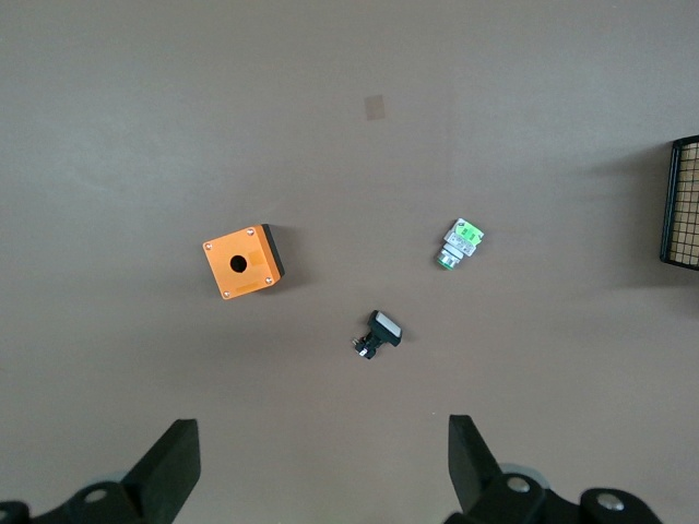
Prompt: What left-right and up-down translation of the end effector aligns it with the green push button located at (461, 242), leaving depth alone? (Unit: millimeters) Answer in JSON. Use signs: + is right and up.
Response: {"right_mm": 147, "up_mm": 59}

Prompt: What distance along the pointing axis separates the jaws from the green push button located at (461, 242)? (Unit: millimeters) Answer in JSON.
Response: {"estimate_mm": 380}

